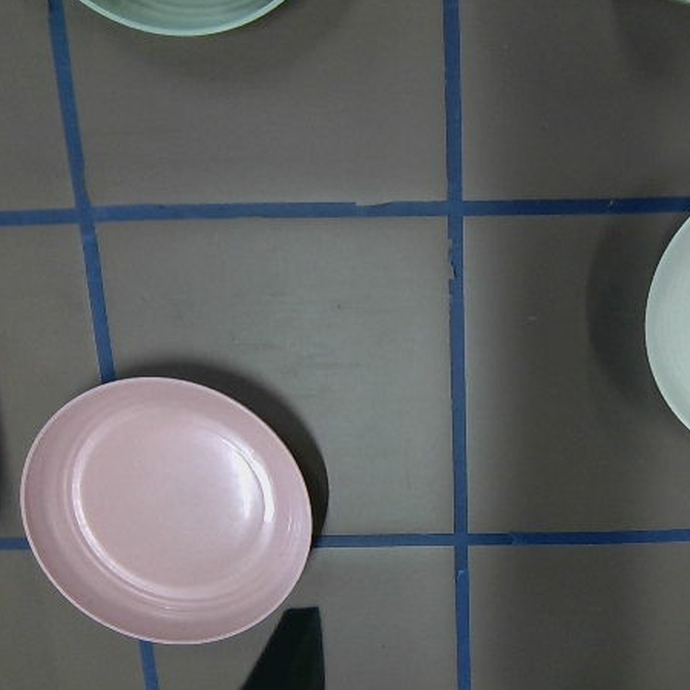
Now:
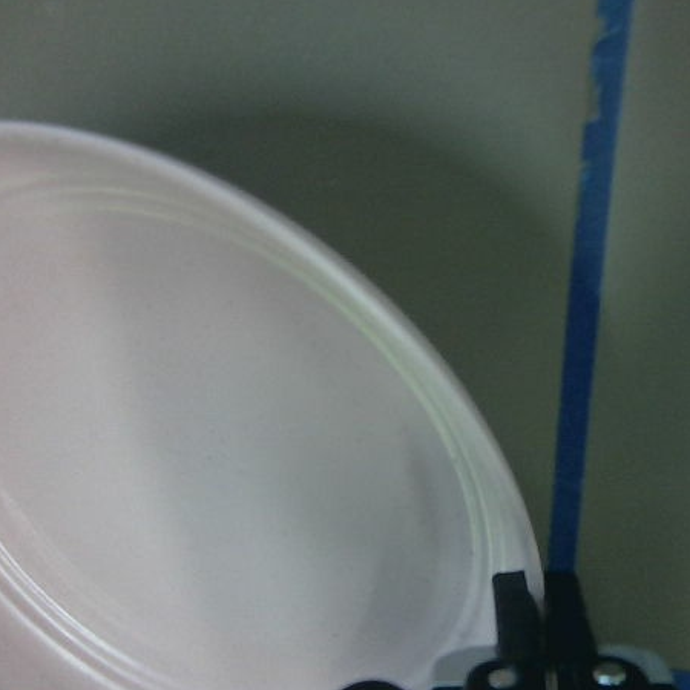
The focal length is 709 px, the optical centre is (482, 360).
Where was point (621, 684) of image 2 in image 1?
on the gripper
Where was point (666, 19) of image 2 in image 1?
[522, 207]
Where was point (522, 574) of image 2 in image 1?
on the gripper
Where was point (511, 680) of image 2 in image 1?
on the gripper
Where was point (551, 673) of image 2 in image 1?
on the gripper
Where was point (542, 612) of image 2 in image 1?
on the gripper
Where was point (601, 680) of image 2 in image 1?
on the gripper
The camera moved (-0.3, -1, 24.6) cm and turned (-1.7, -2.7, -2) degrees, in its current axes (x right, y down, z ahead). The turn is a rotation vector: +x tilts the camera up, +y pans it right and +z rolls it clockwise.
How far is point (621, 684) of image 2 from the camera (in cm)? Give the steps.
Match in image 1: it moves with the camera, so can't triangulate
Depth: about 11.1 cm
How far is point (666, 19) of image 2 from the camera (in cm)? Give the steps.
Match in image 1: (522, 207)
Lens distortion: small
With the camera's turn undone = (522, 207) rotated by (1.7, 2.7, 2) degrees = (562, 186)
Shift in y = 186 - 19 = 167 px
Pixels from centre = 186 - 360 = -174 px
Depth = (focal length * move down - pixels from centre * move ahead) / shift = (709 * (-1) - (-174) * 24.6) / 167 = (-709 - (-4280.4)) / 167 = 3571.4 / 167 = 21.4 cm
